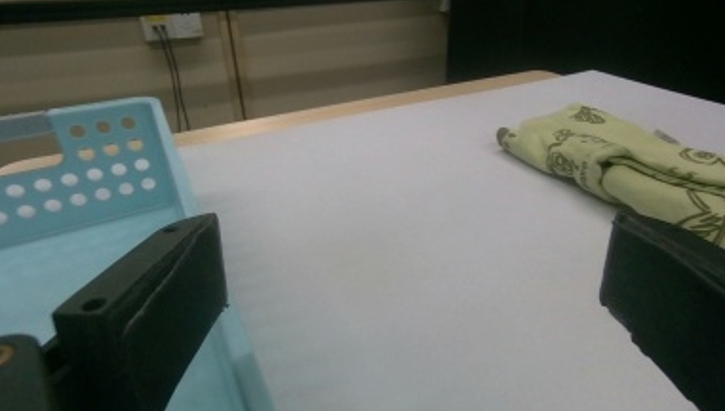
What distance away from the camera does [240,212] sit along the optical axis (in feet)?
1.040

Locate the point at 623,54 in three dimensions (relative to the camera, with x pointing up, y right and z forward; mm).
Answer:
(403, 694, 1077)

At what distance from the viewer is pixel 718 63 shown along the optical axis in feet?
2.764

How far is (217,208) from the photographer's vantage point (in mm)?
320

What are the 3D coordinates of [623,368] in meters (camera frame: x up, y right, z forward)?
(-0.080, 0.128, 0.199)

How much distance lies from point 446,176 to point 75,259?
0.282 meters

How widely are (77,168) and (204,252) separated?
256mm

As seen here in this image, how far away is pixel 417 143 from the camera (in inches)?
16.47

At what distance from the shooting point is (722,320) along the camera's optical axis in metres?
0.064

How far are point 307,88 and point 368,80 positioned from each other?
27.2cm

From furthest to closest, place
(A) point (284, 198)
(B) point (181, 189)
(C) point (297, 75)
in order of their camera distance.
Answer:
(C) point (297, 75) > (A) point (284, 198) > (B) point (181, 189)

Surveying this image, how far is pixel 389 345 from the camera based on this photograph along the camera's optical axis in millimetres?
212

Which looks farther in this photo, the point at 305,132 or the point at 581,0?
the point at 581,0

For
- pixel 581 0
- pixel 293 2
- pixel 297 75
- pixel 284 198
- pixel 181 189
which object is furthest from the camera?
pixel 297 75

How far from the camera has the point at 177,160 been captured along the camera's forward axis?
20.4 cm

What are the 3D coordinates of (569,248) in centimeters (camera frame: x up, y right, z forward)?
(-2.9, 14.0, 27.6)

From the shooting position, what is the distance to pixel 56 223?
288mm

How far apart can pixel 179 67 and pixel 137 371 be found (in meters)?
1.449

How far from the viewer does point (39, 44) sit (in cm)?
111.0

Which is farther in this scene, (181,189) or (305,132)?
(305,132)

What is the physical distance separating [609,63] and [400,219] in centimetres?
112.5

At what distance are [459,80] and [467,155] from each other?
1224 mm
